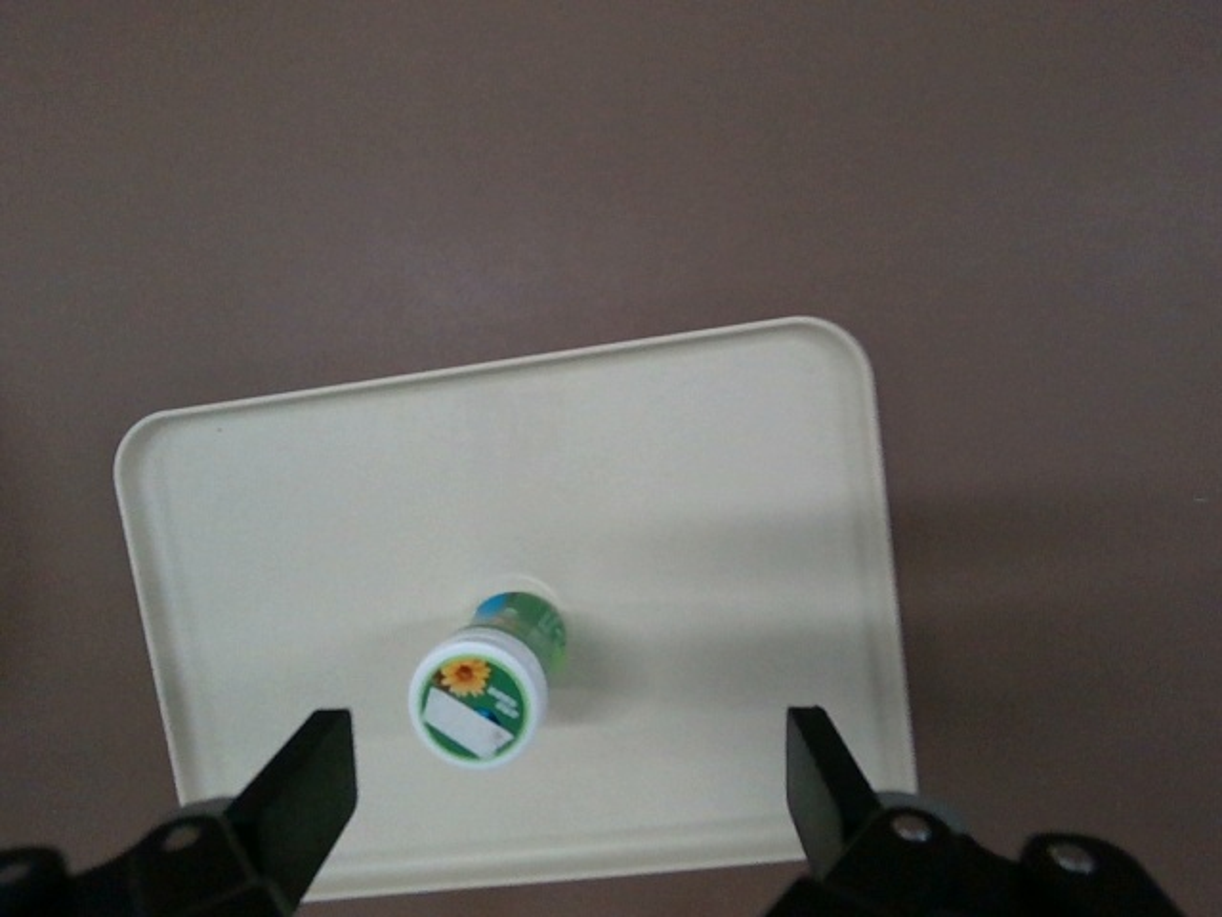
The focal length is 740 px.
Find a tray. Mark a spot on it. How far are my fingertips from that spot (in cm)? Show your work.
Where the fingertips would meet: at (573, 712), depth ≈ 15.5 cm
Tray: at (684, 482), depth ≈ 36.6 cm
Ahead = object depth − fingertip depth = 36.6 − 15.5 = 21.1 cm
Right of the fingertips ≈ 4.2 cm
Down from the fingertips ≈ -4.2 cm
Straight-line distance = √(ahead² + right² + down²) = √(21.1² + 4.2² + (-4.2)²) = 21.9 cm
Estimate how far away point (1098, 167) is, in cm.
34.0
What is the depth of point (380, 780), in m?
0.39
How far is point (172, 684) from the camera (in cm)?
39.2
